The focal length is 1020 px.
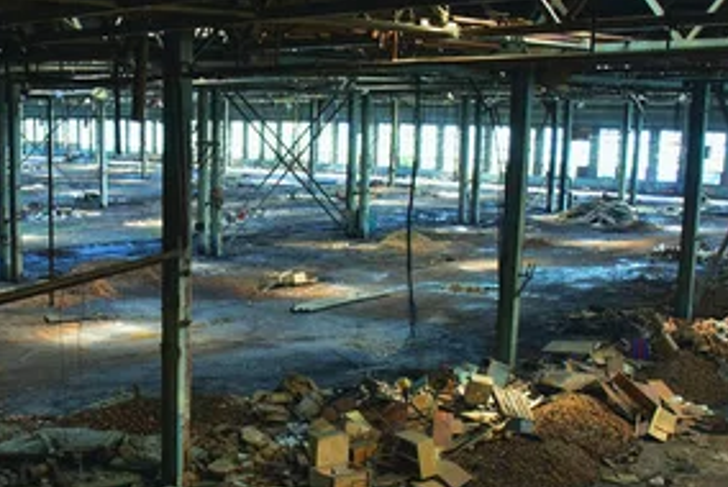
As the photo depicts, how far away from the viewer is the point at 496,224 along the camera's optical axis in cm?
3748

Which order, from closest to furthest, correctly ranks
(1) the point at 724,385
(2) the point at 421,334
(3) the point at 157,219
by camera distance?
1. (1) the point at 724,385
2. (2) the point at 421,334
3. (3) the point at 157,219

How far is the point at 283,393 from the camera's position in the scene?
1388cm

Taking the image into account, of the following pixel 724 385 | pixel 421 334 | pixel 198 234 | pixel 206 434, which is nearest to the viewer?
pixel 206 434

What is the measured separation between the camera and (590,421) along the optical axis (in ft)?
42.6

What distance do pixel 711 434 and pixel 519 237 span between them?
13.3ft

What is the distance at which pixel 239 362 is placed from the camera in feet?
54.6

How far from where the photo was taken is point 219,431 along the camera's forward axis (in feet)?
40.3

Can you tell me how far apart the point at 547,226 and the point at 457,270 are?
10.4 meters

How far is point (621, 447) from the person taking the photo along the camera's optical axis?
1266 centimetres

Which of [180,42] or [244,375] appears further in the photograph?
[244,375]

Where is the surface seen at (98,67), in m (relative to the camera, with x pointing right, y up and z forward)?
(-5.56, 3.69, 21.23)

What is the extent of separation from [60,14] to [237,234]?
24.4m

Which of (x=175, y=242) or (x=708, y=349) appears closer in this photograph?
(x=175, y=242)

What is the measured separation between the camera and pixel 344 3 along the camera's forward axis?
866cm

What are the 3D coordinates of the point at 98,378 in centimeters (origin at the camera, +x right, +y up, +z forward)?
(-406, -206, 1525)

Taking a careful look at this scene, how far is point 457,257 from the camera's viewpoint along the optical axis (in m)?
29.3

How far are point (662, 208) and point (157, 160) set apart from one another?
31647 mm

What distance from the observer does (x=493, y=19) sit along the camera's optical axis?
12.8 m

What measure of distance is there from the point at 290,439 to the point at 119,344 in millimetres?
6413

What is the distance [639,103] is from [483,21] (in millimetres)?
29589

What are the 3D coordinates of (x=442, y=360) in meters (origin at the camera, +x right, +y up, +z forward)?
(1.28, -1.96, 17.34)

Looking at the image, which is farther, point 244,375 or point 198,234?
point 198,234
